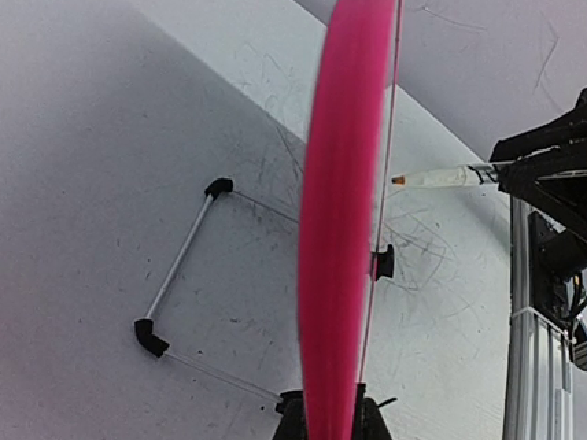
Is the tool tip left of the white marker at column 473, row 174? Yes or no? yes
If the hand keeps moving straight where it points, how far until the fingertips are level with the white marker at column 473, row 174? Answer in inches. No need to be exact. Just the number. 5
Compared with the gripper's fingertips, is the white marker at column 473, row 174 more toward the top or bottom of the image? top
